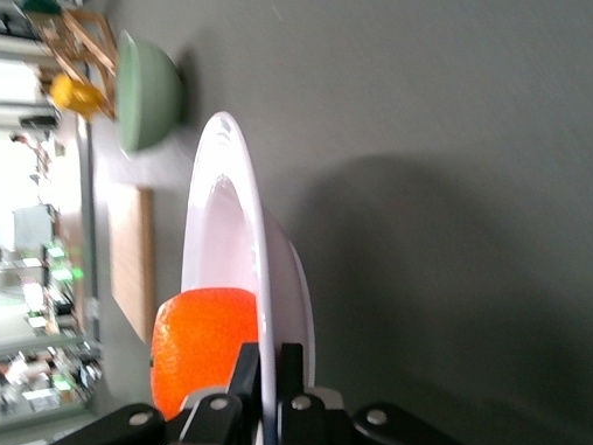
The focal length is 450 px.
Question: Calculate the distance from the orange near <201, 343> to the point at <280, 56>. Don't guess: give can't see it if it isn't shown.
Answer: approx. 20.0 centimetres

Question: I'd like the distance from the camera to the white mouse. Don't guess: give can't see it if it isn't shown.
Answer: can't see it

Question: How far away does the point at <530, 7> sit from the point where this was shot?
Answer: approx. 15.0 centimetres

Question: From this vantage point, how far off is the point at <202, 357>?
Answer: approx. 18.5 centimetres

